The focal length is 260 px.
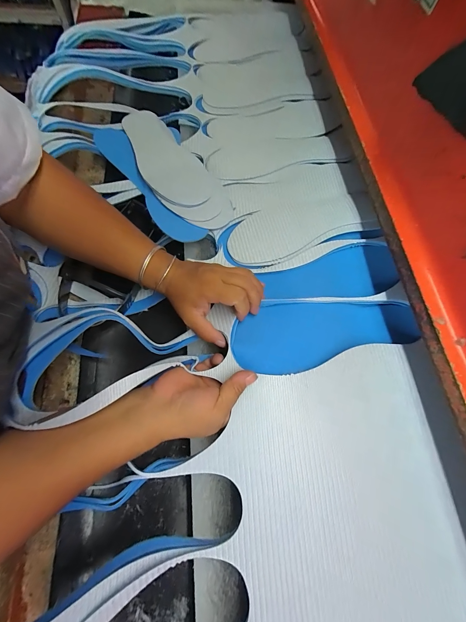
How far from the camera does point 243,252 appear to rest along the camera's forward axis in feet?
1.311

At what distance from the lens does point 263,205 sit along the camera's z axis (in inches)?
17.04

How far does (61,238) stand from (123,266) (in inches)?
2.87

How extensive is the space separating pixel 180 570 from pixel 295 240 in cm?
44.6

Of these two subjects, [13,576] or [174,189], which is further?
[174,189]

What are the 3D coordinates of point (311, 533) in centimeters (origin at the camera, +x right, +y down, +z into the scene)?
(8.4, 23.9, 28.0)

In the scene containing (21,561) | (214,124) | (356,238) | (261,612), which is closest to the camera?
(261,612)

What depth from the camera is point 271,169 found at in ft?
1.515

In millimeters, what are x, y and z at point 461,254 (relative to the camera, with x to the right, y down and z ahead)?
(245, -61, 275)

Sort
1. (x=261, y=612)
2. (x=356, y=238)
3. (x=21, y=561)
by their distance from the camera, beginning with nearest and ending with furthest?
1. (x=261, y=612)
2. (x=21, y=561)
3. (x=356, y=238)

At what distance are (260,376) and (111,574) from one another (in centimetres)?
22.2

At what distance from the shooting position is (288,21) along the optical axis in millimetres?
613

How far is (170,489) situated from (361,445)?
0.777ft

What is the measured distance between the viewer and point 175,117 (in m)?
0.505

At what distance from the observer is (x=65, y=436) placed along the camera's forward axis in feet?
0.788

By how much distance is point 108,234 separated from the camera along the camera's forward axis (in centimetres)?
31.7

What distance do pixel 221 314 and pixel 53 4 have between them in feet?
5.276

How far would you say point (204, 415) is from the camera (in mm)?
258

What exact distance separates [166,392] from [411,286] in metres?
0.317

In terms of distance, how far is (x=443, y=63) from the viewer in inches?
10.48

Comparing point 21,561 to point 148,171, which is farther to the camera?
point 148,171

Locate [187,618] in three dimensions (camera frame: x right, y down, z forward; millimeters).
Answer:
(-49, 332, 283)

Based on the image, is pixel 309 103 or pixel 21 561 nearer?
pixel 21 561
